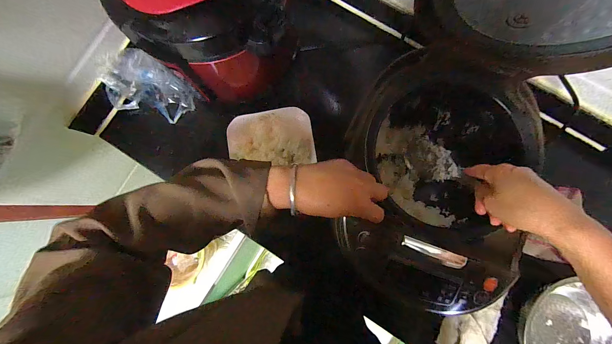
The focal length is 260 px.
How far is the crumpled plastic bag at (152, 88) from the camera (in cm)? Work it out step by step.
Opposite edges: (106, 56), (191, 111)
Actual size ≈ 21.9 cm
Apparent size = √((191 - 106)² + (111 - 56)²) = 101 px
Depth = focal length · actual size / apparent size = 260 · 21.9 / 101 = 56.4 cm
